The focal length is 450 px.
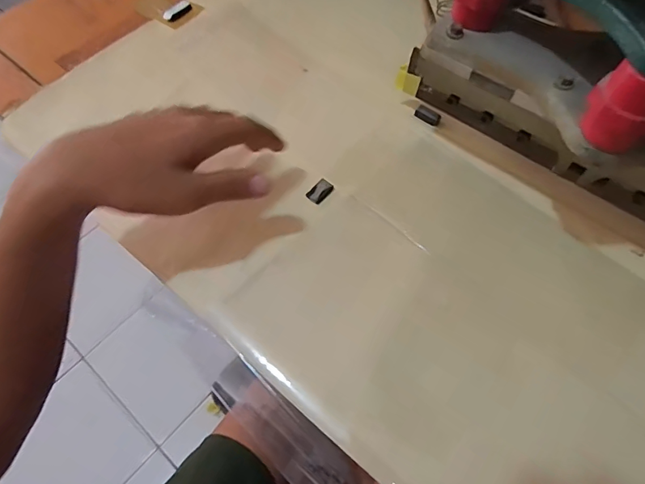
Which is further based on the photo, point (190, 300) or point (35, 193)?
point (190, 300)

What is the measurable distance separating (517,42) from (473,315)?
20.3 cm

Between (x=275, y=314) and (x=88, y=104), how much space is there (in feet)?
0.916

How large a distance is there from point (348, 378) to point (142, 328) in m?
0.786

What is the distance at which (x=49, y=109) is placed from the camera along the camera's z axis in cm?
42.3

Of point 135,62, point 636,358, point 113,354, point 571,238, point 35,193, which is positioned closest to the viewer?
point 35,193

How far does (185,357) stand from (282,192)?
84.9cm

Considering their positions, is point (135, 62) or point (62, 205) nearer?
point (62, 205)

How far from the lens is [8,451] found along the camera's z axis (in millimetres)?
337

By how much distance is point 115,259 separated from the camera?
36.01 inches

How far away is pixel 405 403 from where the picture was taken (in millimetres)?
359

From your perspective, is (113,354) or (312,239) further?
(113,354)

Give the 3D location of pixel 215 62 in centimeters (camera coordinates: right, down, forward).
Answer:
(-11.5, -19.2, 46.4)

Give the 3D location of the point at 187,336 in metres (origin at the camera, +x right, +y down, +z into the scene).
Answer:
(-0.329, 0.229, 1.083)

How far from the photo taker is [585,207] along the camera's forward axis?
1.229 ft

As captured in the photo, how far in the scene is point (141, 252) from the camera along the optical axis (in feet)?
1.109

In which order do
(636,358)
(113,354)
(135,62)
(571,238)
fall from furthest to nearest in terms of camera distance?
(113,354)
(135,62)
(571,238)
(636,358)

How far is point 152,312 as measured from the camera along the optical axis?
1016 mm

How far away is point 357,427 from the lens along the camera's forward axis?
35.4 cm

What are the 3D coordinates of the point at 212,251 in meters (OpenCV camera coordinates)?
(-0.088, 0.007, 0.352)

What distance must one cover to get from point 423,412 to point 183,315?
32.19 inches

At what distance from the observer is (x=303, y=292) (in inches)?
14.47

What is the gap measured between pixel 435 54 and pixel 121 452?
1.113 meters
